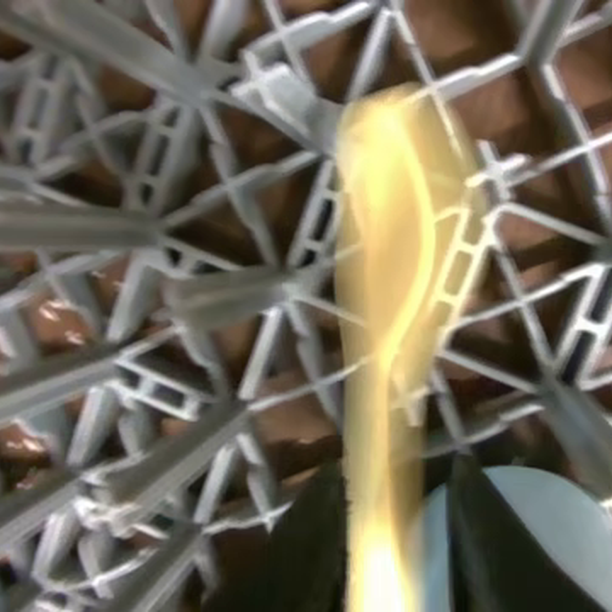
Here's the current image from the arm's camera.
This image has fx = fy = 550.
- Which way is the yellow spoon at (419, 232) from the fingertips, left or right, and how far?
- Right 10 millimetres
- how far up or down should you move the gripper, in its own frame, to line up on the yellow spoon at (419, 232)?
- Up 19 millimetres
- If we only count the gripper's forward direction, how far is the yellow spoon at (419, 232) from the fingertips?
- Approximately 98 millimetres
